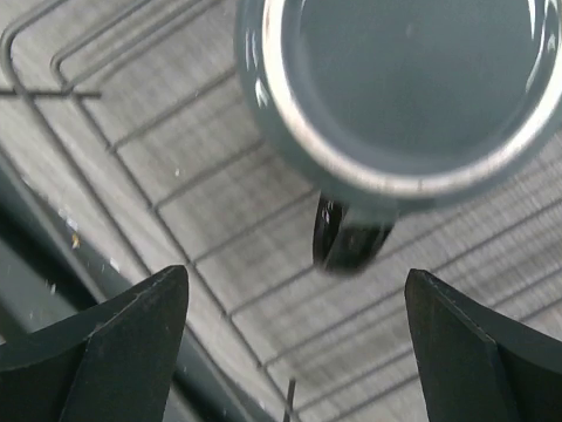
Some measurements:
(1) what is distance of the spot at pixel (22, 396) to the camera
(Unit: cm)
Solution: 6.3 cm
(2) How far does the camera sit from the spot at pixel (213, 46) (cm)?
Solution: 20.7 cm
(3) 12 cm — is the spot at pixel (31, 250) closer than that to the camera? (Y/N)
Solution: N
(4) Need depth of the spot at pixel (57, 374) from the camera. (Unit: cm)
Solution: 7.2 cm
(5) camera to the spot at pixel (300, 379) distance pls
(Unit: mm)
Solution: 246 mm
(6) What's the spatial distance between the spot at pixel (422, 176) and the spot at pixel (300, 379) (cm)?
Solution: 17.2 cm
